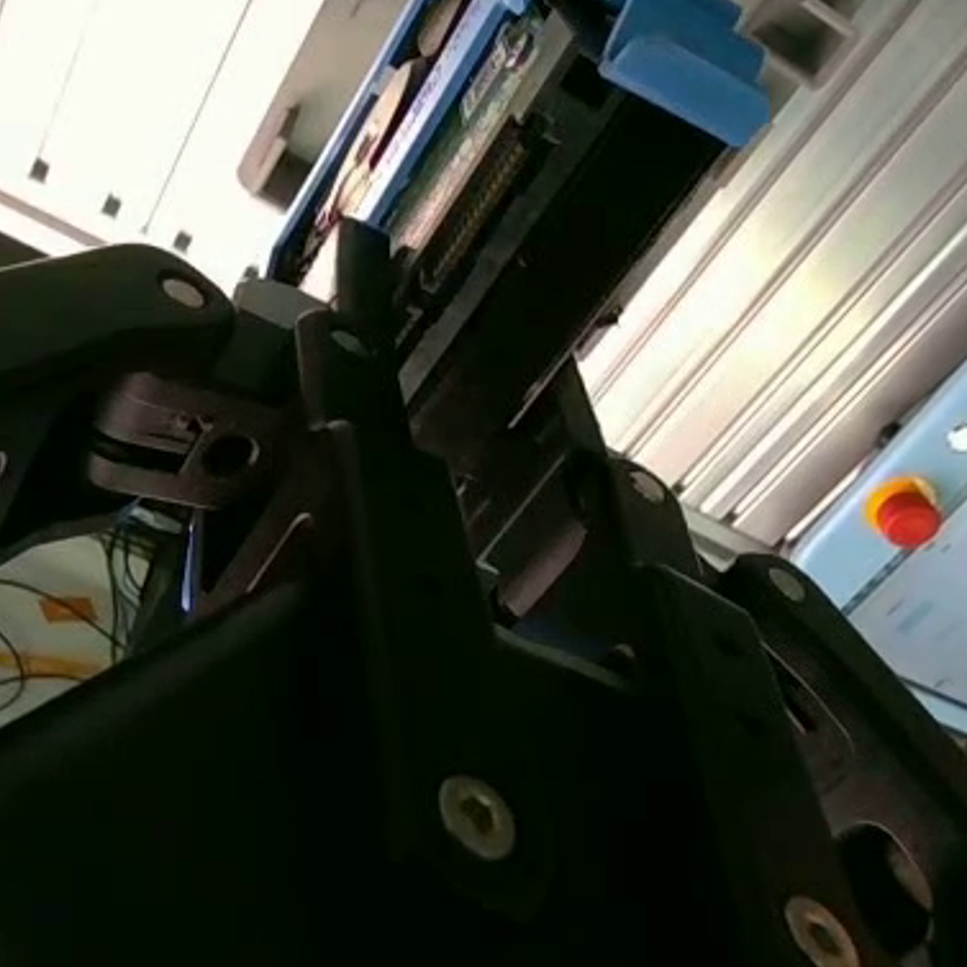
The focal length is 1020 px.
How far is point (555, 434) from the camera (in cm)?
14.0
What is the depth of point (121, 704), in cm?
7.1
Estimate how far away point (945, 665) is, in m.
0.613
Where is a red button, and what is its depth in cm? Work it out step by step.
Pixel: (909, 519)
Endpoints: (887, 497), (931, 541)
Span in pixels = √((931 − 887)² + (541 − 497)²) = 62 px
True span ≈ 3.2 cm
Distance from the camera = focal length × true span ÷ span in pixels = 1020 × 3.2 ÷ 62 = 52.6 cm
